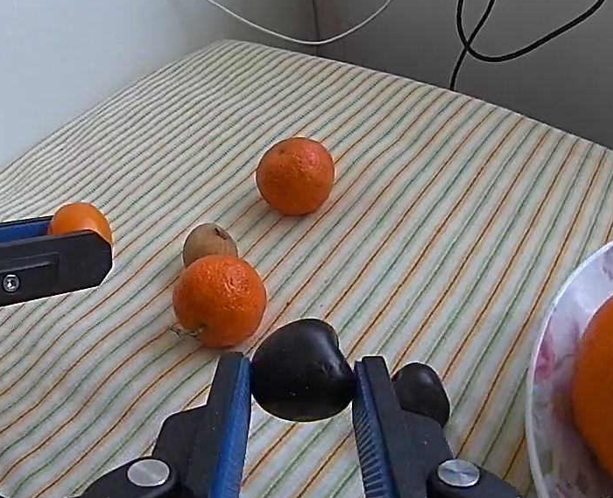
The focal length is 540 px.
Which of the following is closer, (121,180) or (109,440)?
(109,440)

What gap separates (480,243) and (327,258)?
7.0cm

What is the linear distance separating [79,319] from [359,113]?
8.13 inches

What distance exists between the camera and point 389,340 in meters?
0.21

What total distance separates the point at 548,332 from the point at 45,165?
32.4 cm

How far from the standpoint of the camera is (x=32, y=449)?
18.2 cm

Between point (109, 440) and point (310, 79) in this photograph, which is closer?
point (109, 440)

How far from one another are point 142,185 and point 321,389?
22.7cm

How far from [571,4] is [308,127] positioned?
23.7 cm

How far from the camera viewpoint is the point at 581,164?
0.889ft

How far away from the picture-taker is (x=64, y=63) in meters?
0.36

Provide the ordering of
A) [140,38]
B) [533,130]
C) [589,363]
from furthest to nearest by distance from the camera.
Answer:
[140,38], [533,130], [589,363]

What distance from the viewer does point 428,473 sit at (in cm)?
8.1

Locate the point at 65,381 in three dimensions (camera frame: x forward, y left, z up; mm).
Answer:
(206, 101, -56)

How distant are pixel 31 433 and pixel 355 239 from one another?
0.17 m

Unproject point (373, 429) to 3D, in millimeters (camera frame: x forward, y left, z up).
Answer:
(94, -12, -33)

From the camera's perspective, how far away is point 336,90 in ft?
1.17

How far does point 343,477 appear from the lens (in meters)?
0.17

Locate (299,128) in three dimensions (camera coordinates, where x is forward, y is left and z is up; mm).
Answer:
(324, 4, 74)

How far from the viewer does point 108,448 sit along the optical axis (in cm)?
18.3

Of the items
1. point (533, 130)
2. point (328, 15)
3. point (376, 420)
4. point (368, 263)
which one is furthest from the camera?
point (328, 15)

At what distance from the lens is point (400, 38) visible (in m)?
0.49

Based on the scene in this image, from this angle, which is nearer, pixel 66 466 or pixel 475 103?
pixel 66 466
